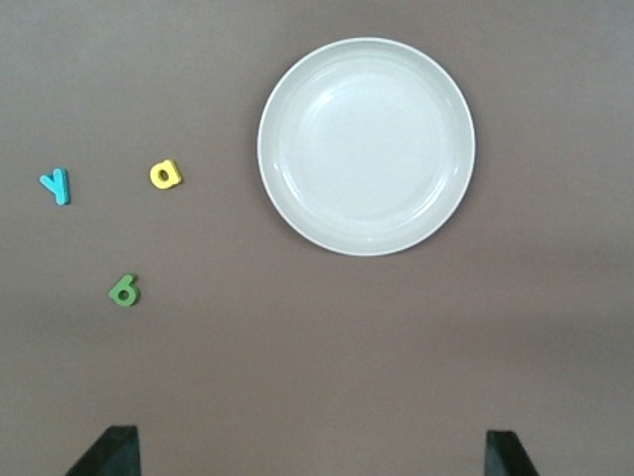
the spot at pixel (40, 149) distance to camera: 0.586 m.
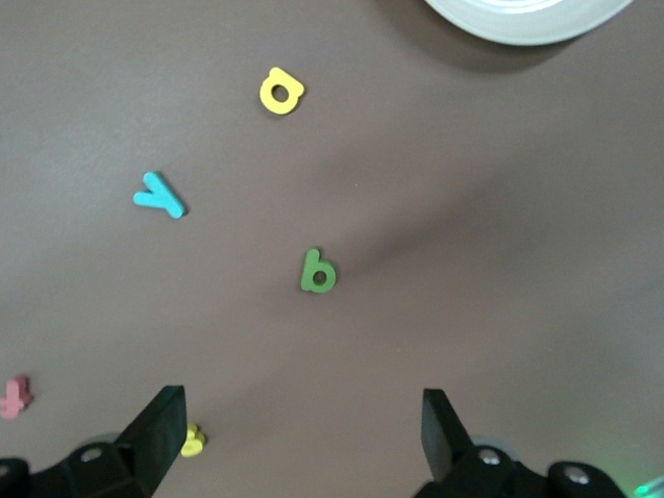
the spot at pixel (484, 452) distance to camera: 0.105 m.
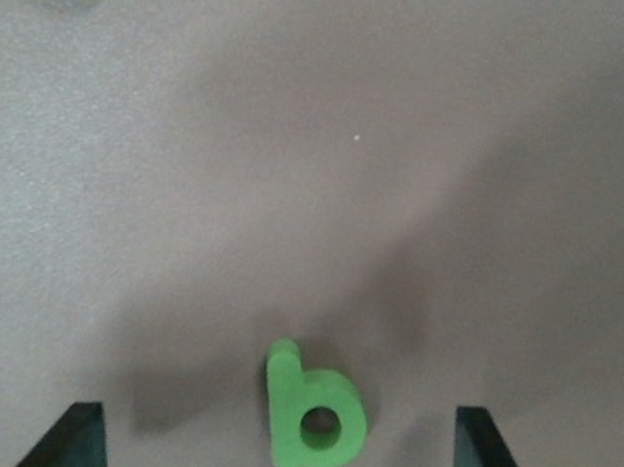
the spot at pixel (87, 18) distance to camera: 0.143 m.
